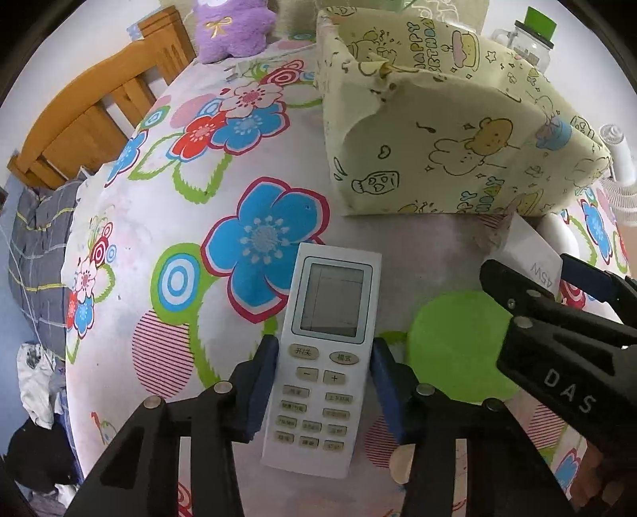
Query: depth check: the pale yellow fabric box near (438, 119) vs the white remote control near (330, 313), which is farther
a: the pale yellow fabric box
b: the white remote control
Result: b
Query: open gripper how much for the white remote control near (330, 313)?
a: 42 mm
b: 87 mm
Result: a
